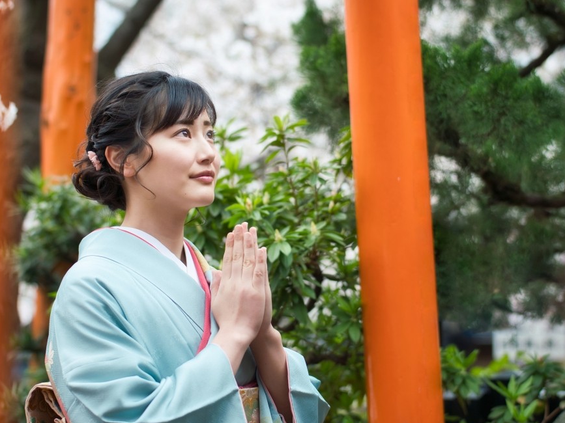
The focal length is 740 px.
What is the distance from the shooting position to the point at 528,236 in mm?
3581

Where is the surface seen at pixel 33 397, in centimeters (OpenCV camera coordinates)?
(-59, 44, 176)

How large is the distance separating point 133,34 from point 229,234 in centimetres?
511

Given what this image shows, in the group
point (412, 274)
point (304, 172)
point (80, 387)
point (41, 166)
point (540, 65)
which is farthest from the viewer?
point (41, 166)

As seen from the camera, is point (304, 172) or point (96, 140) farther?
point (304, 172)

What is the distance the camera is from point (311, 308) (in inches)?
121

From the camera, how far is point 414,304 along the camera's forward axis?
8.38 ft

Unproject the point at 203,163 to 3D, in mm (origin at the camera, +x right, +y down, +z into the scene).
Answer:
(-187, -115, 1755)

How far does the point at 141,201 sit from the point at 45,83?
3698 millimetres

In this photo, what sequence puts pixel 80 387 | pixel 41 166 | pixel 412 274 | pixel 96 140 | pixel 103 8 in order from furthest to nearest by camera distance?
pixel 103 8 → pixel 41 166 → pixel 412 274 → pixel 96 140 → pixel 80 387

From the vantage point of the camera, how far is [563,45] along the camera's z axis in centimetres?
368

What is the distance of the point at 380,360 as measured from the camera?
259 centimetres

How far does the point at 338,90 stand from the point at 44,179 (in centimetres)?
196

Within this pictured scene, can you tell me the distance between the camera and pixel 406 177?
260 cm

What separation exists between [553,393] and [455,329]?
7945 millimetres

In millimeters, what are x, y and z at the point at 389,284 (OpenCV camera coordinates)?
(370, 254, 2578)

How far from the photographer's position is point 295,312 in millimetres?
2833

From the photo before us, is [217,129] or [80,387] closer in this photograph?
[80,387]

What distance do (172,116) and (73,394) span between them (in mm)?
657

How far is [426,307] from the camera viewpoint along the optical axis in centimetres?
257

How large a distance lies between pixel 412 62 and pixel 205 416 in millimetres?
1609

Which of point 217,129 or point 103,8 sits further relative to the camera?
point 103,8

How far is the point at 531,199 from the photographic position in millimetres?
3405
